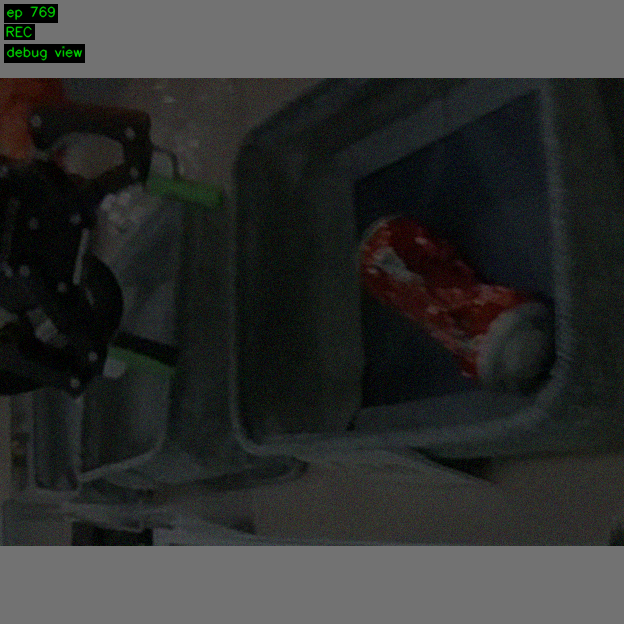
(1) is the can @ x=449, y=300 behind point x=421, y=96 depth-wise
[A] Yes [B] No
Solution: B
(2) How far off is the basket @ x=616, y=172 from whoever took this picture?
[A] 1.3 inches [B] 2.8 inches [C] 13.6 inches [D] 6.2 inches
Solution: C
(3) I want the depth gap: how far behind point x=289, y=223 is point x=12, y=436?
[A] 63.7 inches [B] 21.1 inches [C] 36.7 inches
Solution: A
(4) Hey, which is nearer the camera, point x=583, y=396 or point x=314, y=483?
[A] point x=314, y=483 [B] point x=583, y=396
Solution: B
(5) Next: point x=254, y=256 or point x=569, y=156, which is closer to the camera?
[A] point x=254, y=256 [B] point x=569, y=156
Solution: B
